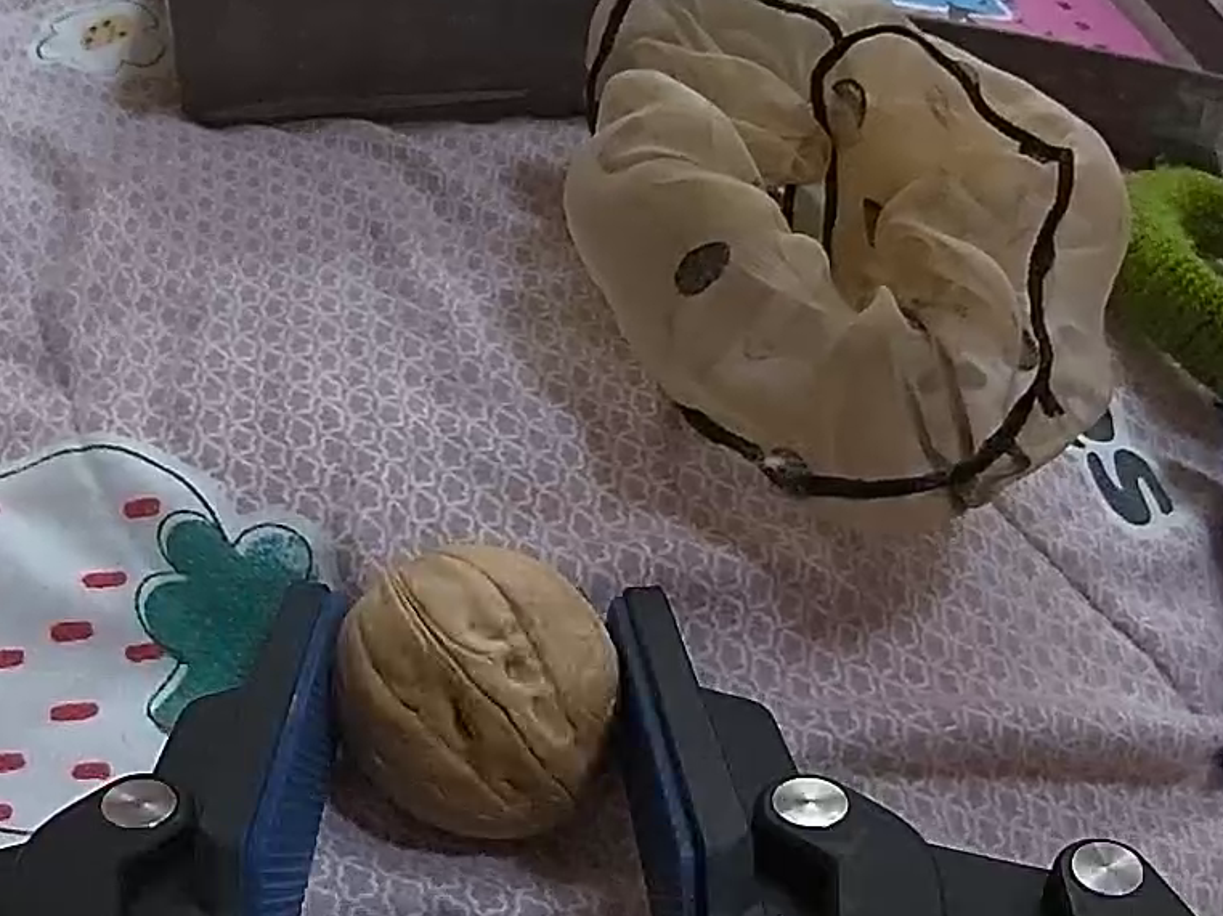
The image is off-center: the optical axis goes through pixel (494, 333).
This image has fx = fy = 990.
xyz of the tan wrinkled walnut relative to the camera, in cm, axes x right, y down, z forward. Answer: (-0.1, 3.5, 10.0)
